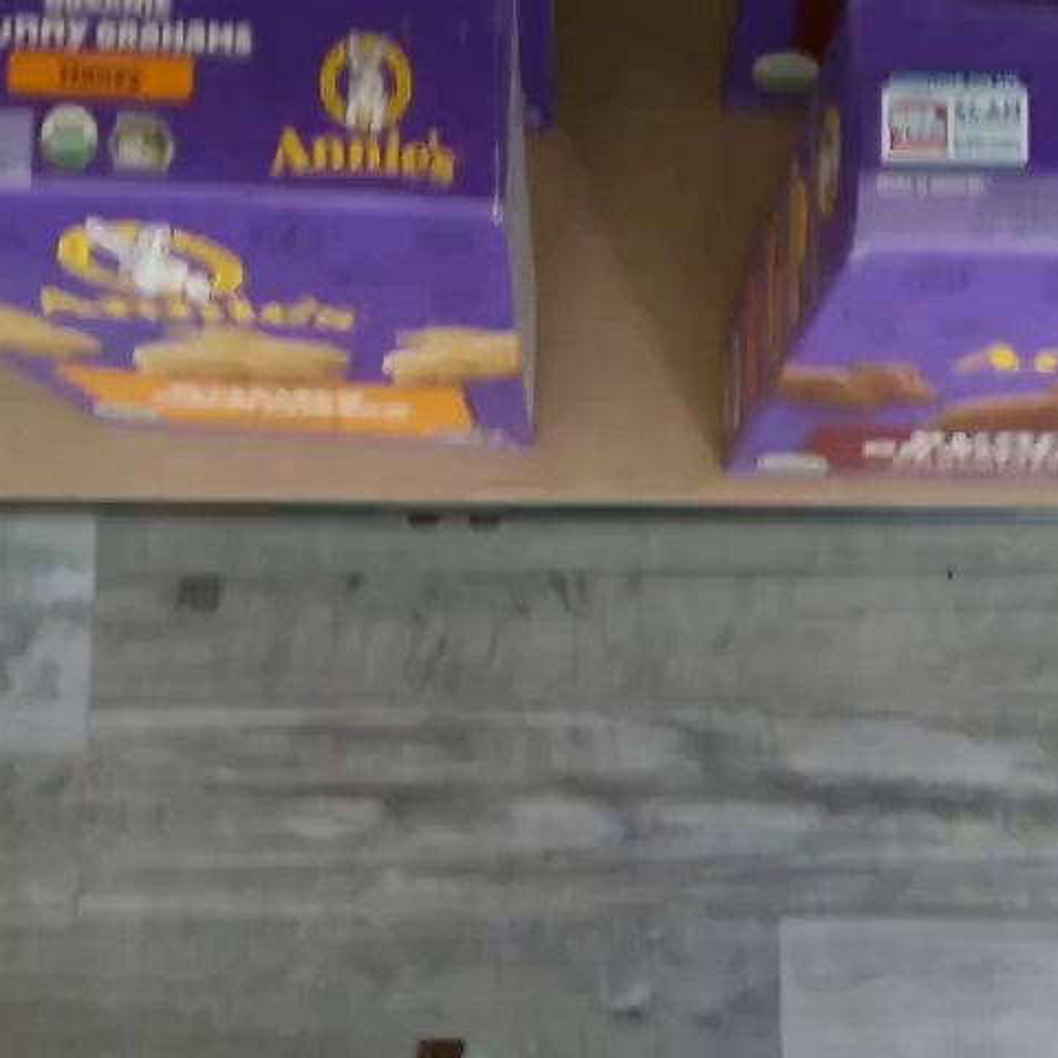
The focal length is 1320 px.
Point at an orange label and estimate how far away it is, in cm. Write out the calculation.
Location: (164, 78)
Endpoints: (9, 73), (192, 79)
Apparent size = √((192 − 9)² + (79 − 73)²) = 183 px
True size ≈ 3.1 cm
Depth = focal length × true size / apparent size = 1320 × 3.1 / 183 = 22.4 cm
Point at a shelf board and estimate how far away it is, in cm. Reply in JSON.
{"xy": [653, 186], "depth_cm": 43.6}
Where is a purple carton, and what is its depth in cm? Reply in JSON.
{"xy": [208, 210], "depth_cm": 23.4}
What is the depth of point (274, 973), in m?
0.469
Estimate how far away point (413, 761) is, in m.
0.480
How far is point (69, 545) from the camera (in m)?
0.489
